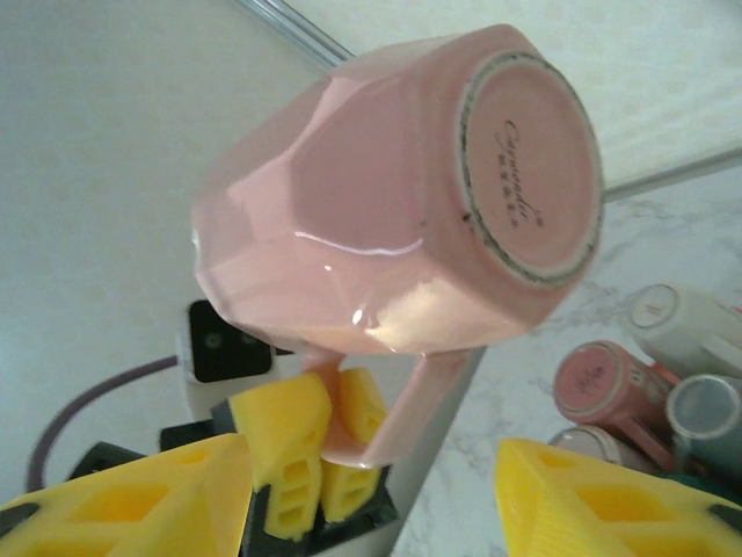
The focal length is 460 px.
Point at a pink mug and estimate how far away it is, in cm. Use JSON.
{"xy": [413, 209], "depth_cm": 7.7}
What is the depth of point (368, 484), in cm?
17.7
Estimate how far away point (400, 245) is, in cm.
7.9
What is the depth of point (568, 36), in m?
0.555
